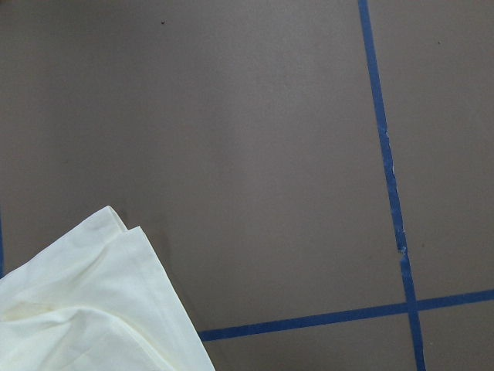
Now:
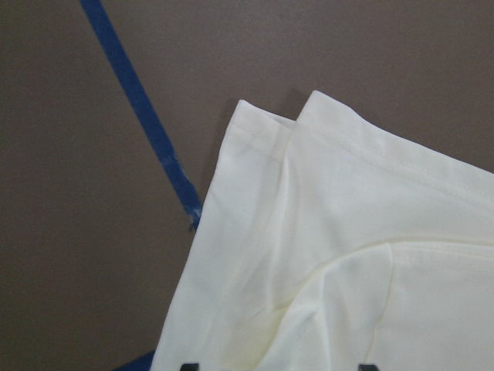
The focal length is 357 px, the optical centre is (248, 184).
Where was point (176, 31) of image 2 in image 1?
[26, 198]
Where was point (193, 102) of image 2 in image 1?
[20, 239]
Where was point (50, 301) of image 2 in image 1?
out of view
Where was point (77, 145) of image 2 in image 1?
out of view
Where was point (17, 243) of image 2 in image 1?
out of view
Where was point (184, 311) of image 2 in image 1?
out of view
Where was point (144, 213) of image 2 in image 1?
out of view
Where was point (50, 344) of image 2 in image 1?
out of view
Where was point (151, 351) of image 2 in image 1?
out of view
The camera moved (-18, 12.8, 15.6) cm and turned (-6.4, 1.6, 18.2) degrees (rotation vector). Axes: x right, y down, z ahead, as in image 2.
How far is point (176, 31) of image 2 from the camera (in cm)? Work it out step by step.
In image 1: (26, 198)
Lens distortion: small
With the camera's turn undone = (26, 198) rotated by (6.4, -1.6, -18.2) degrees = (24, 230)
Shift in y = 230 − 31 = 199 px
Pixels from centre = 230 − 184 = 46 px
Depth = (focal length × move down − pixels from centre × move ahead) / shift = (357 × 12.8 − 46 × 15.6) / 199 = (4569.6 − 717.6) / 199 = 3852 / 199 = 19.4 cm
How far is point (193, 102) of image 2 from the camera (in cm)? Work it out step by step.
In image 1: (20, 239)
Lens distortion: small
With the camera's turn undone = (20, 239) rotated by (6.4, -1.6, -18.2) degrees = (33, 269)
Shift in y = 269 − 102 = 167 px
Pixels from centre = 269 − 184 = 85 px
Depth = (focal length × move down − pixels from centre × move ahead) / shift = (357 × 12.8 − 85 × 15.6) / 167 = (4569.6 − 1326) / 167 = 3243.6 / 167 = 19.4 cm
